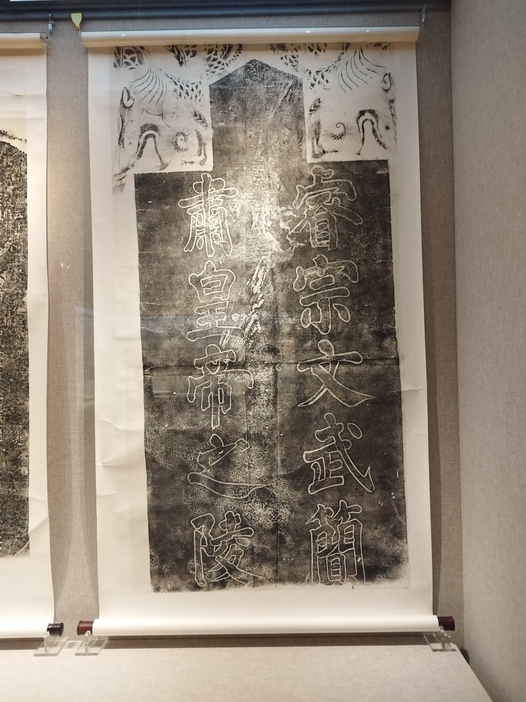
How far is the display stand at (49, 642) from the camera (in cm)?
173.6
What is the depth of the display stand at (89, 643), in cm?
173.4
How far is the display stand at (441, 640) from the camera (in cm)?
172.0
